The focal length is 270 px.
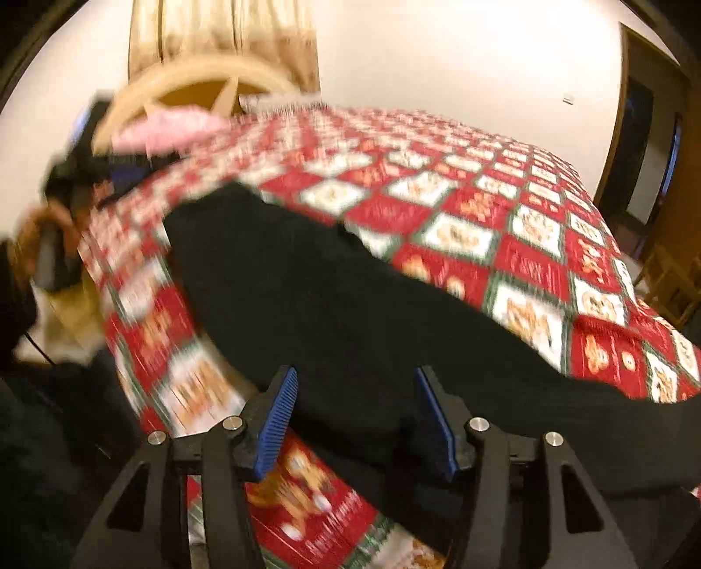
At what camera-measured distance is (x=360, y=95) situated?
1803 mm

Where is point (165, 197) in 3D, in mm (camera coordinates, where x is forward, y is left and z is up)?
(445, 405, 224)

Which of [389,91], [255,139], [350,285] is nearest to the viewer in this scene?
[350,285]

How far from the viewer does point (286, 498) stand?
4.86 inches

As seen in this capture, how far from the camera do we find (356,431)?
147mm

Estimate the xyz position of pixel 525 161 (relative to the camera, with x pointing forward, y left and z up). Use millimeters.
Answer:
(601, -514, 418)

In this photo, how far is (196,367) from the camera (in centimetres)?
18.3

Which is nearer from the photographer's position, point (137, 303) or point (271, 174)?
point (137, 303)

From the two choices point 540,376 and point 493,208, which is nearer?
point 540,376

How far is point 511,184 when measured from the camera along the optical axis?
446 millimetres

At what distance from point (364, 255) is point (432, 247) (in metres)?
0.086

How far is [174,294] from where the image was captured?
0.784 feet

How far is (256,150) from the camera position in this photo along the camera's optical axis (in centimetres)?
63.0

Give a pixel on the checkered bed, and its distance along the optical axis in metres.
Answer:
(525, 228), 0.314 metres

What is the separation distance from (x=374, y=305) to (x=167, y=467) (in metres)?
0.169

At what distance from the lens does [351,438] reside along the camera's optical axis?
0.146 meters

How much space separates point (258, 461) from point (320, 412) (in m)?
0.097

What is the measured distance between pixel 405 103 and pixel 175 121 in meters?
1.743
